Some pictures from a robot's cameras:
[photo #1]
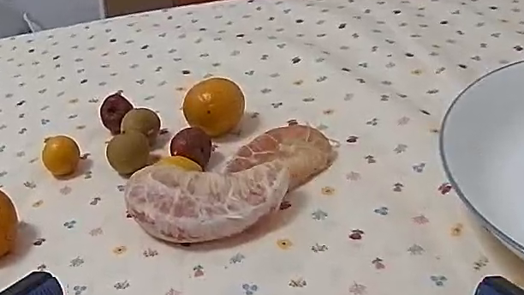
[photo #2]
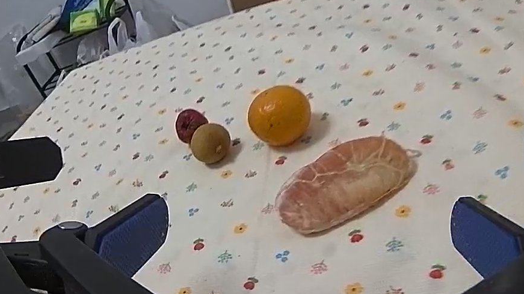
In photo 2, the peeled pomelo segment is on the right.
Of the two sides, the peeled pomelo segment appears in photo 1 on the left.
